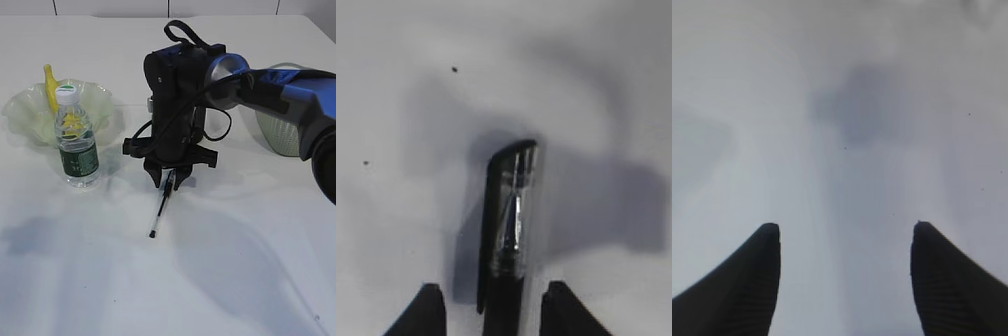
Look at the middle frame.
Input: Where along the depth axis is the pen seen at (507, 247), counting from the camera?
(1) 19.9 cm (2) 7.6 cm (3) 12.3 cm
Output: 3
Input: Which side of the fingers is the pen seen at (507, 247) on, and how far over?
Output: right by 0.5 cm
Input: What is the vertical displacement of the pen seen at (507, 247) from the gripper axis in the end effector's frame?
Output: up by 1.1 cm
